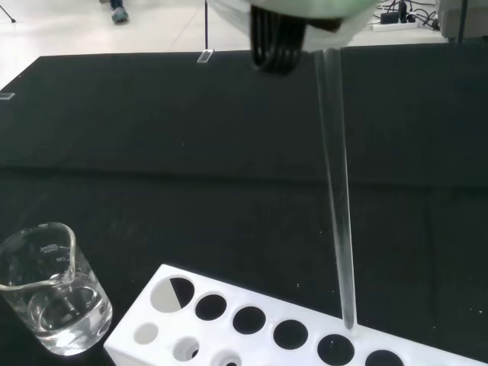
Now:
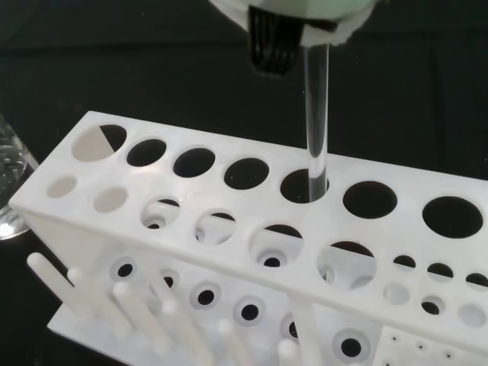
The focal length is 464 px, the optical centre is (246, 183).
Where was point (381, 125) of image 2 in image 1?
[387, 270]
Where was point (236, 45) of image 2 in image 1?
[263, 182]
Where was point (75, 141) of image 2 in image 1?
[152, 291]
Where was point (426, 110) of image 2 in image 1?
[423, 260]
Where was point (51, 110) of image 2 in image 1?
[106, 232]
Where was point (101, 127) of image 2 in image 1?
[171, 279]
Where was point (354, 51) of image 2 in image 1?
[362, 198]
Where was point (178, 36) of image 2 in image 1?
[213, 170]
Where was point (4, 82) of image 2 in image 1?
[63, 202]
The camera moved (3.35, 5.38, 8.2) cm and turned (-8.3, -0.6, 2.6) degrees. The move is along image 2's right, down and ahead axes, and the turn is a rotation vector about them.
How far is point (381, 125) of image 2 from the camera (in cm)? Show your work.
Same point in image 1: (387, 270)
Lens distortion: small
Without the rotation = (387, 270) rotated by (8.3, 0.6, -2.6) degrees = (392, 196)
Disparity in y = 196 − 125 = 71 px
Pixels from centre = 196 − 183 = 13 px
Depth = (focal length × move down − pixels from centre × move ahead) ÷ disparity = (464 × 5.38 − 13 × 8.2) ÷ 71 = (2496.32 − 106.6) ÷ 71 = 2389.72 ÷ 71 = 33.7 cm
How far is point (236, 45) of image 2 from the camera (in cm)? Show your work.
Same point in image 1: (263, 182)
Lens distortion: small
Without the rotation = (263, 182) rotated by (8.3, 0.6, -2.6) degrees = (266, 113)
Disparity in y = 113 − 45 = 68 px
Pixels from centre = 113 − 183 = -70 px
Depth = (focal length × move down − pixels from centre × move ahead) ÷ disparity = (464 × 5.38 − (-70) × 8.2) ÷ 68 = (2496.32 − (-574)) ÷ 68 = 3070.32 ÷ 68 = 45.2 cm
